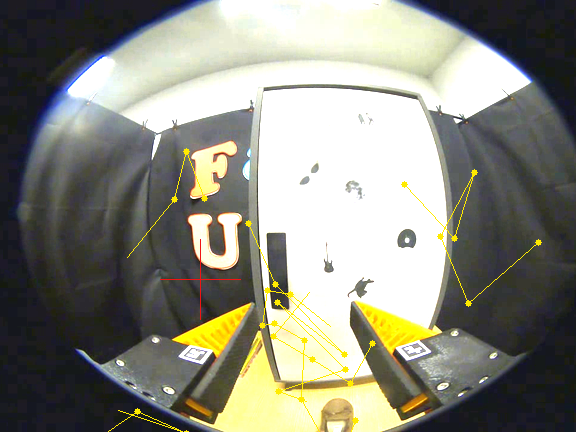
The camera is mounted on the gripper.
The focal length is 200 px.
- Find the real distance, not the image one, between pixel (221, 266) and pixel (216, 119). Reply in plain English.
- Best guess: 22.6 inches.
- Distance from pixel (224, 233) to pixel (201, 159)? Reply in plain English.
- I get 11.3 inches.
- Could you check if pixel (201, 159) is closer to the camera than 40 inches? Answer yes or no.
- yes
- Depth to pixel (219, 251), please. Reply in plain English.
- Looks like 22.0 inches.
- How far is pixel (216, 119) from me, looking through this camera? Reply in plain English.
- 23.3 inches from the camera.
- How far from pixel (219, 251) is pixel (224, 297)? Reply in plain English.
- I get 6.7 inches.
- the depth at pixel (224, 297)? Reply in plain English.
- 21.3 inches from the camera.
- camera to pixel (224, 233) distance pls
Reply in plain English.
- It's about 21.9 inches away.
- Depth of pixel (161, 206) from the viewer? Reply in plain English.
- It's 23.8 inches away.
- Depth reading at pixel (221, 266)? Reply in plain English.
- Estimated at 21.6 inches.
